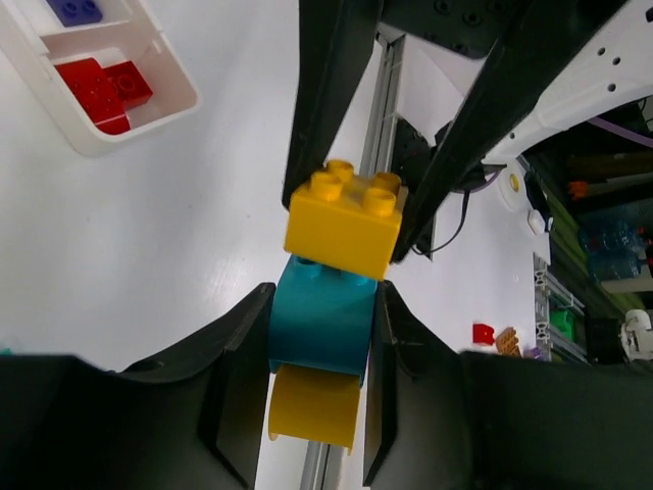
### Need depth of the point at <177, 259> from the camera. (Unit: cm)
35.4 centimeters.

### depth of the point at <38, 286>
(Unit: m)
0.281 meters.

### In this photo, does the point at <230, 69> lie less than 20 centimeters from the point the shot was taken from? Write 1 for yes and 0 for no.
0

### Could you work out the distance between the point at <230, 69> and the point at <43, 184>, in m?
0.230 meters.

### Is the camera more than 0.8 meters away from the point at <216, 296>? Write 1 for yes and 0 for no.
0

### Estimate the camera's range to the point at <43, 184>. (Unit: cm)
29.6 centimeters.

